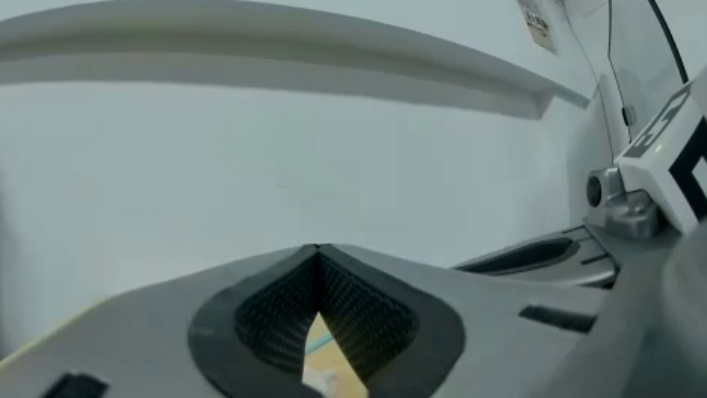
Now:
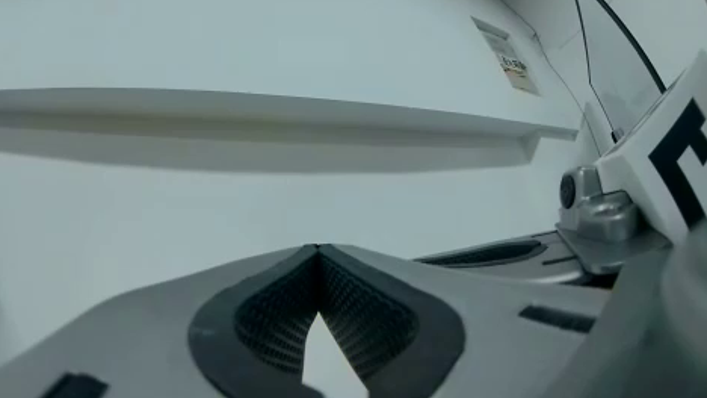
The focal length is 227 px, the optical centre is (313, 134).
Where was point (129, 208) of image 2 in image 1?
[148, 123]
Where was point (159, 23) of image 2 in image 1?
out of view
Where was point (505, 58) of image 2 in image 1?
[529, 13]
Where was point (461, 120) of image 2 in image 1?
[481, 61]
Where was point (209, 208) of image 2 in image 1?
[230, 122]
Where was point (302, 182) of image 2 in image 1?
[324, 102]
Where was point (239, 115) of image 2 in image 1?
[263, 32]
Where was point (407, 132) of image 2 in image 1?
[427, 66]
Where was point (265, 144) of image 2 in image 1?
[287, 63]
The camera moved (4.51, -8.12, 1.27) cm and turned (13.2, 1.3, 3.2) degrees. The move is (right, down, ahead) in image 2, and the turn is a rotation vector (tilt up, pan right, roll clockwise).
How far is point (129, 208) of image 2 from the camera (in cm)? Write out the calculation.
Same point in image 1: (148, 123)
Lens distortion: too large to triangulate
Depth: about 50.0 cm
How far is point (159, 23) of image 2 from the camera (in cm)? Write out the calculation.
Same point in image 1: out of view, so can't triangulate
Depth: about 58.2 cm
